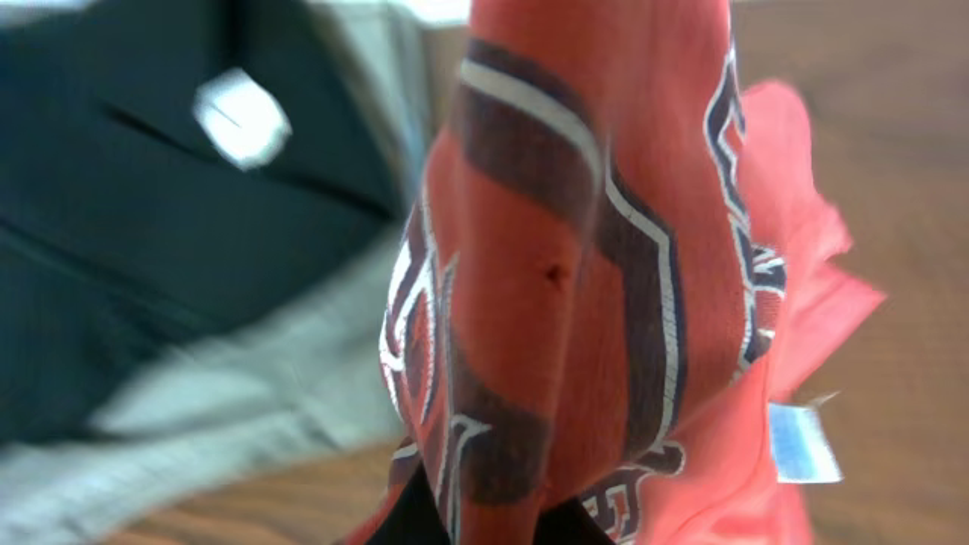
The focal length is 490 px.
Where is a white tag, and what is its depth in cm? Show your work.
Position in the image: (239, 115)
Endpoints: (212, 140), (273, 97)
Size in pixels = sqrt((273 - 212)**2 + (140 - 97)**2) = 75 px
Real size ~ 4.9 cm
Depth = focal length * real size / size in pixels = 490 * 4.9 / 75 = 32.0 cm
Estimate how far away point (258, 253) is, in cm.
29.3
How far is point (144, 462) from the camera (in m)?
0.26
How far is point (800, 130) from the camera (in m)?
0.30
